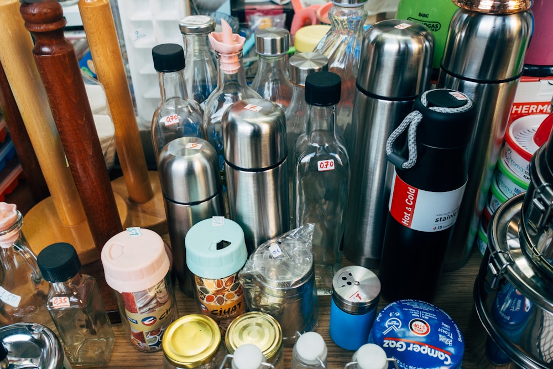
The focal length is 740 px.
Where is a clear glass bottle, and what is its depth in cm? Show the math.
Pixel: (322, 176)
Edge pixels: (320, 72), (327, 294)
Size in pixels = sqrt((327 - 320)^2 + (294 - 72)^2) = 222 px
Real size ≈ 24.6 cm
Distance from the camera = focal length * real size / size in pixels = 740 * 24.6 / 222 = 82.0 cm
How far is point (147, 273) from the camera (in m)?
0.725
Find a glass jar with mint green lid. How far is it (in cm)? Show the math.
Pixel: (217, 268)
Edge pixels: (212, 217), (223, 333)
Size in pixels = sqrt((223 - 212)^2 + (333 - 217)^2) = 117 px
Real size ≈ 11.9 cm
Distance from the camera = focal length * real size / size in pixels = 740 * 11.9 / 117 = 75.3 cm
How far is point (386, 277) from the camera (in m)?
0.807
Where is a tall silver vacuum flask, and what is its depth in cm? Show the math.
Pixel: (492, 97)
Edge pixels: (462, 265), (492, 11)
Size in pixels = sqrt((492 - 462)^2 + (265 - 11)^2) = 256 px
Real size ≈ 25.7 cm
Distance from the camera = focal length * real size / size in pixels = 740 * 25.7 / 256 = 74.3 cm
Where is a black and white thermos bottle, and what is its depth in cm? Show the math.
Pixel: (425, 192)
Edge pixels: (403, 298), (447, 89)
Size in pixels = sqrt((447 - 403)^2 + (298 - 89)^2) = 214 px
Real size ≈ 20.8 cm
Distance from the camera = focal length * real size / size in pixels = 740 * 20.8 / 214 = 71.9 cm
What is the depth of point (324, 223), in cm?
85.8
